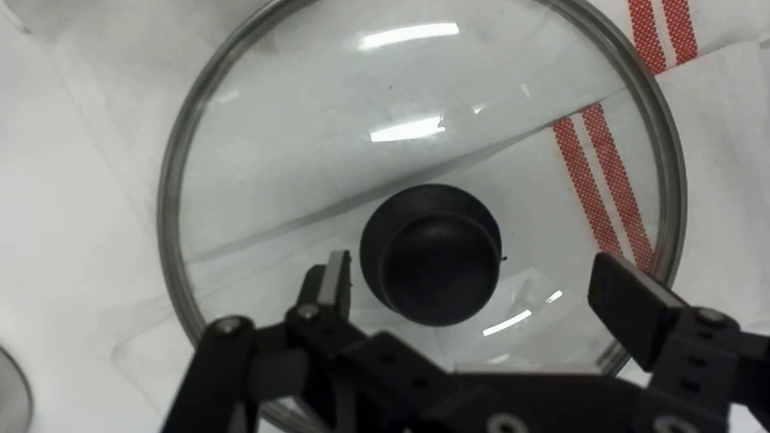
Does the width of the black knob exceed 4 centimetres? Return a boolean. true
Report the depth value at the lid @ column 364, row 100. approximately 20.8 centimetres
